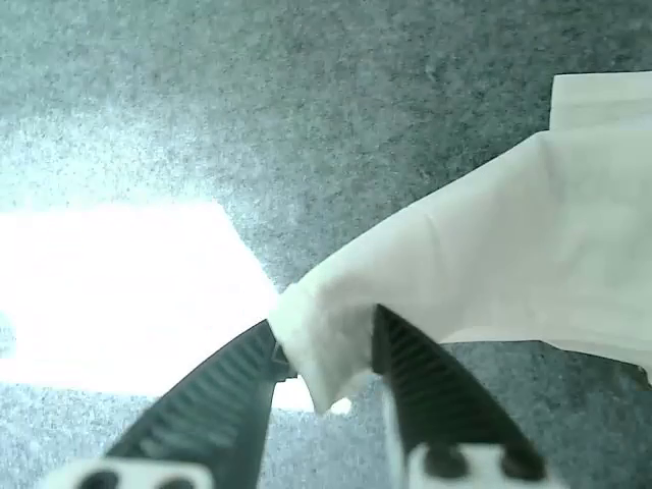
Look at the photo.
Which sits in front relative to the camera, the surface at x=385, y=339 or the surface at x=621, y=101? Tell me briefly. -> The surface at x=385, y=339, I think.
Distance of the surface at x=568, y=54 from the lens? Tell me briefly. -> I'd say 0.246 meters.
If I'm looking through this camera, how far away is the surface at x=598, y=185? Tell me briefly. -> Depth: 0.180 meters.
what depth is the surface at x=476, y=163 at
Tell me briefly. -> 0.256 meters.
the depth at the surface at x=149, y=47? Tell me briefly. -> Maybe 0.310 meters.
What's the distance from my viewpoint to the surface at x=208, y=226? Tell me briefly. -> Close to 0.296 meters.
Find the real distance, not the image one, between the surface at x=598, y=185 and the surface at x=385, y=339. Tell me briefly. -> About 0.128 meters, straight-line.
